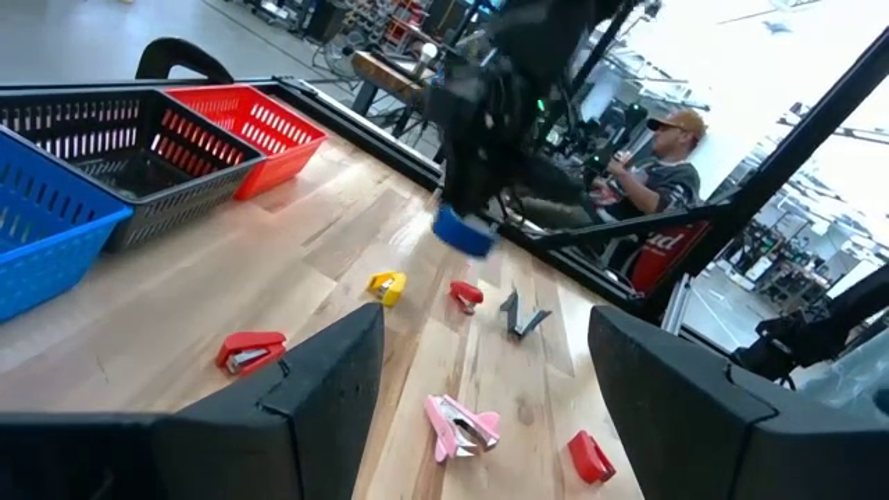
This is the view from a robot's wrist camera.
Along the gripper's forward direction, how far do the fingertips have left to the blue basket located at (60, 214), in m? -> Looks like 0.145m.
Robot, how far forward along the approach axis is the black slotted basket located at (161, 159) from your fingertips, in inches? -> The black slotted basket located at (161, 159) is 11.6in ahead.
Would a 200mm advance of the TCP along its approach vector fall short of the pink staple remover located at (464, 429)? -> no
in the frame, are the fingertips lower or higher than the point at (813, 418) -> The fingertips are higher in the frame.
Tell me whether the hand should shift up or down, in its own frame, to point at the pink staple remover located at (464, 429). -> In the tool frame, pointing straight at the pink staple remover located at (464, 429) requires the gripper to move down.
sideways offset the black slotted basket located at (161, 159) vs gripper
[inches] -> 10.2in left, more or less.
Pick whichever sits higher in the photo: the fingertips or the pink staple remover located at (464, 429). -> The fingertips are higher in the photo.
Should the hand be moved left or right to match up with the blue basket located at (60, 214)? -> Left!
